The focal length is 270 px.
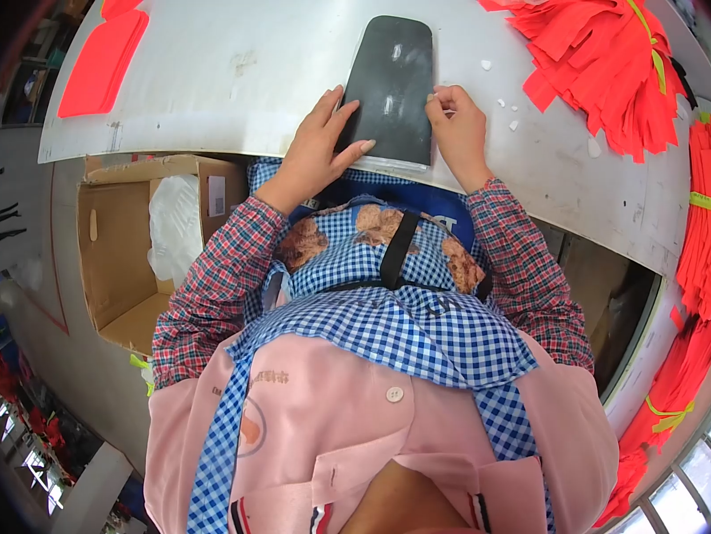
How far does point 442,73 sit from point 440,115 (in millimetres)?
140

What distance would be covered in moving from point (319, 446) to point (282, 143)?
402mm

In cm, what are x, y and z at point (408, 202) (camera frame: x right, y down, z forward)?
(9.4, -11.5, 47.4)

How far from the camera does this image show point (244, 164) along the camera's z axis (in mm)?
448

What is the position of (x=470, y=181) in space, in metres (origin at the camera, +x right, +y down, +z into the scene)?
(0.139, -0.105, 0.301)

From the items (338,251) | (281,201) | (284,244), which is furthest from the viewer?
(284,244)

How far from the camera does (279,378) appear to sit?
16.3cm

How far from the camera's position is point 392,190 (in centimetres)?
51.0

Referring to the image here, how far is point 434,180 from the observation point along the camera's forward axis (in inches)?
15.77

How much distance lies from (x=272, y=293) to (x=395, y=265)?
184 millimetres

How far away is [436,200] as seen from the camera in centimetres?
45.7

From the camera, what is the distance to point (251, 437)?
13.6 centimetres

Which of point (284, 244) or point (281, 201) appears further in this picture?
point (284, 244)

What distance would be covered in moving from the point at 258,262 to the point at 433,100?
1.018 ft

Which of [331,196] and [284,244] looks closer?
[284,244]

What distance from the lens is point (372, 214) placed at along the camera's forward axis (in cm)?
42.0

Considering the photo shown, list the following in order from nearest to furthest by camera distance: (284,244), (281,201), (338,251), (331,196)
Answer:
(281,201) → (338,251) → (284,244) → (331,196)

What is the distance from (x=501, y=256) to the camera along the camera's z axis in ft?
0.998

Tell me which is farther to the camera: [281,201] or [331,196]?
[331,196]

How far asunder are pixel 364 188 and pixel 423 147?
20.5 centimetres

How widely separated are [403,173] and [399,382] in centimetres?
31.4

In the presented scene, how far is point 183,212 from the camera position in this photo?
23.22 inches

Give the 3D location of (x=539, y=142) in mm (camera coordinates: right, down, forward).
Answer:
(318, -222, 361)
